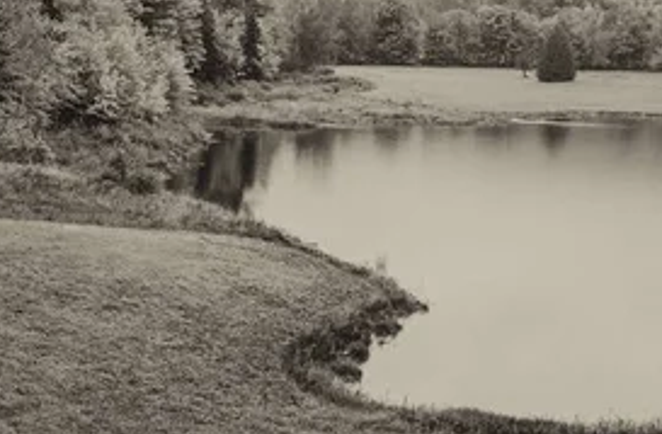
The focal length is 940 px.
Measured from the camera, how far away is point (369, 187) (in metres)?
51.9

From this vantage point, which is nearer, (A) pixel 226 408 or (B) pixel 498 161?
(A) pixel 226 408

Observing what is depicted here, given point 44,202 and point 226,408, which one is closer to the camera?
point 226,408

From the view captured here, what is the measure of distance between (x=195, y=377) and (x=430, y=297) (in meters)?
12.8

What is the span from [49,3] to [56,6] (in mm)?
513

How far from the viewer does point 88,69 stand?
5272cm

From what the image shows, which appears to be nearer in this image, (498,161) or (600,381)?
(600,381)

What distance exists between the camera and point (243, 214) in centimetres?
4169

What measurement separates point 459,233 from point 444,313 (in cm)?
1228

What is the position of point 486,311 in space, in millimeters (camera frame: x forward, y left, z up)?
(29722, -4927, -2972)

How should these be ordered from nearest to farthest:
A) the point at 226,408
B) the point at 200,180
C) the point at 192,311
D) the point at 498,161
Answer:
the point at 226,408 < the point at 192,311 < the point at 200,180 < the point at 498,161

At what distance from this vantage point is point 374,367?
24.2 meters

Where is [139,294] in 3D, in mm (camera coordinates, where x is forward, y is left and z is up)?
(23518, 4549, -1817)

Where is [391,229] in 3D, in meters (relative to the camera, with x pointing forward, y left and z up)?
(41.49, -2.71, -0.51)

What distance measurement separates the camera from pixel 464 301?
101 feet

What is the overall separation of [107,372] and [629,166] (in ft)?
161

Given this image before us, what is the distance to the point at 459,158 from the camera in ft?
214

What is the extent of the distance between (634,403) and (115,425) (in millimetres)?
12036

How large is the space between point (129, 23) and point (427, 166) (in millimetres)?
21172

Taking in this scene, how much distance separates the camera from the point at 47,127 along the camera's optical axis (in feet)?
163

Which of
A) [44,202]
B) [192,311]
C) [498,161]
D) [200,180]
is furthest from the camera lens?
[498,161]

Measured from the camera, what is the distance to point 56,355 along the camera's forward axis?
63.9ft

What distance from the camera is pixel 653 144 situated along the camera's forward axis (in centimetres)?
7310
